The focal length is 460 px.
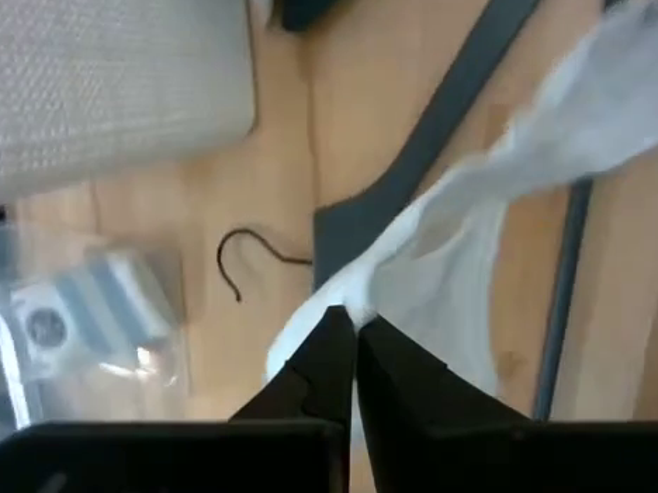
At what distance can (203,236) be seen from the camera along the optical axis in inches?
13.36

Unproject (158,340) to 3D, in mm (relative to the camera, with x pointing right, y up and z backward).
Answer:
(-141, -78, -370)

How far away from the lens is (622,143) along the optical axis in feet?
0.720

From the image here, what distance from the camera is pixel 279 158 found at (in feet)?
0.973

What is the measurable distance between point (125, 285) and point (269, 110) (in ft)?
0.580

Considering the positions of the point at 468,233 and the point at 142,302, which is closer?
the point at 468,233

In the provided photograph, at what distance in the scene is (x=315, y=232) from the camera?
0.971ft

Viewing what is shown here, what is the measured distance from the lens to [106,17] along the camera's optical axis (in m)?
0.176

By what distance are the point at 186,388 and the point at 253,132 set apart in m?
0.234

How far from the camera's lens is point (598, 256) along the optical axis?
238mm

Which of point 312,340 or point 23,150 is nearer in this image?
point 312,340

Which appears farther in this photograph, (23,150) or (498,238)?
(498,238)

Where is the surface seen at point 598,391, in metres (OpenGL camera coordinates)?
(0.149, -0.081, -0.257)

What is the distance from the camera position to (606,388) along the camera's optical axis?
0.834 feet

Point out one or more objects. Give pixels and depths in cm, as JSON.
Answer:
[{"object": "dark hook", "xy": [220, 257], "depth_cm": 33.8}]

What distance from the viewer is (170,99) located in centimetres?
21.5

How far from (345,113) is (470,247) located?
107 millimetres

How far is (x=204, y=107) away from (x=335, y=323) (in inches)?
7.25
